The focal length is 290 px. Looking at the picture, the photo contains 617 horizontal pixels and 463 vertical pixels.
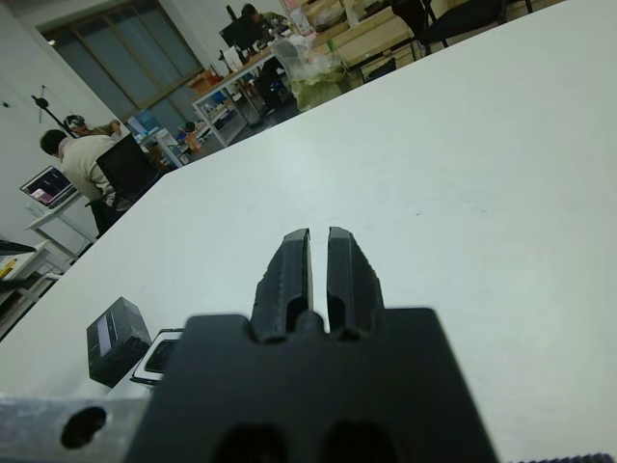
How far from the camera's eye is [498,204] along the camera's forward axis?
0.21 metres

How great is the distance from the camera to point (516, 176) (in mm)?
220

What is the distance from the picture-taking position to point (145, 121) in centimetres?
333.0

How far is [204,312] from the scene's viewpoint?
300 millimetres

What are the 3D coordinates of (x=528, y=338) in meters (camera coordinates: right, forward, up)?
(0.107, 0.145, -0.046)

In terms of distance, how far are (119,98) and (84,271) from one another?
4.92 m

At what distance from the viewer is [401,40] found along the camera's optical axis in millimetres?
2178

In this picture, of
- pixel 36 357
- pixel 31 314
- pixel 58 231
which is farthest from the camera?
pixel 58 231

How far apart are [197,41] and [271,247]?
5.97 m

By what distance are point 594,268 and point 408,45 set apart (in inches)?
105.86

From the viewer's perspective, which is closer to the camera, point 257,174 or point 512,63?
point 512,63

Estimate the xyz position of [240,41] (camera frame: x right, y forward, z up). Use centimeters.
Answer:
(-89.4, 326.7, 236.1)

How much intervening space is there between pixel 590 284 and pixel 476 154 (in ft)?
0.50

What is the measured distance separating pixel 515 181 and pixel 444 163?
0.07m

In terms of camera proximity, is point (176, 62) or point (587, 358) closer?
point (587, 358)

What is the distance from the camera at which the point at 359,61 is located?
2.33m

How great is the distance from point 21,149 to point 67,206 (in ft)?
5.14

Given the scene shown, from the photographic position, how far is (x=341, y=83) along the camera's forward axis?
234.0cm

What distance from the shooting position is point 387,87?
487mm

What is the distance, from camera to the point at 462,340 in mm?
160

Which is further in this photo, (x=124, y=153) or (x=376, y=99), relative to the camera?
(x=124, y=153)

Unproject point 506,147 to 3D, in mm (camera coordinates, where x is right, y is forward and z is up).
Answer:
(163, 247, 87)

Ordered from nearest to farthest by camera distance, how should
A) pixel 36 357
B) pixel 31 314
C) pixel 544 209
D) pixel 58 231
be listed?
pixel 544 209, pixel 36 357, pixel 31 314, pixel 58 231
